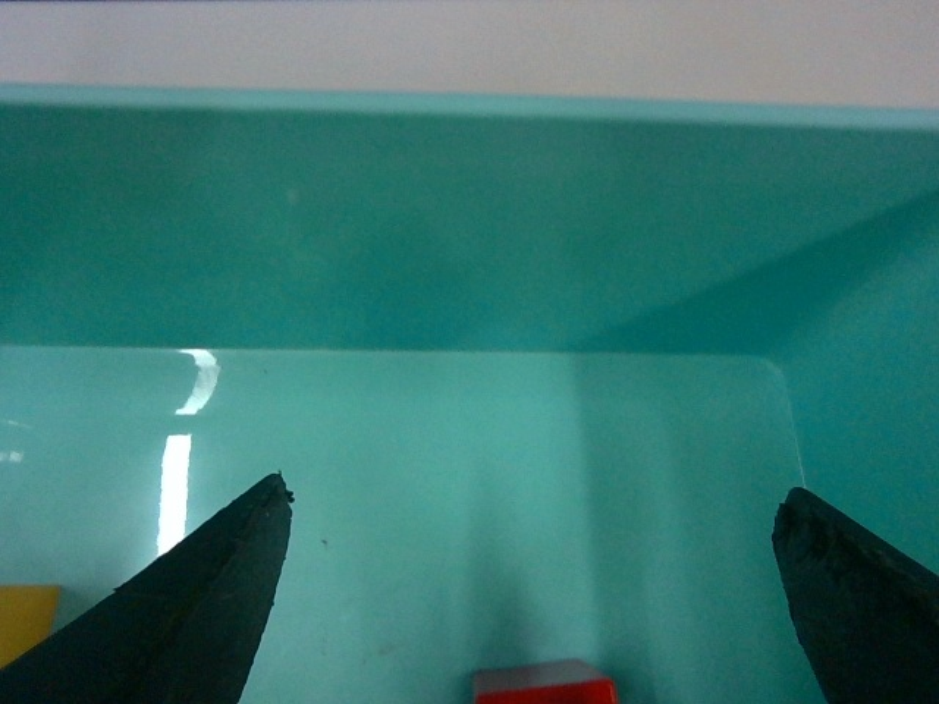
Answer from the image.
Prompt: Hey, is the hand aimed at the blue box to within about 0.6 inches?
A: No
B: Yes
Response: A

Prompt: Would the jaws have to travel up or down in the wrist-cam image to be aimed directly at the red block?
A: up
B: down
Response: B

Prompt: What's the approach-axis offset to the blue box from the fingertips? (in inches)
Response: 2 inches

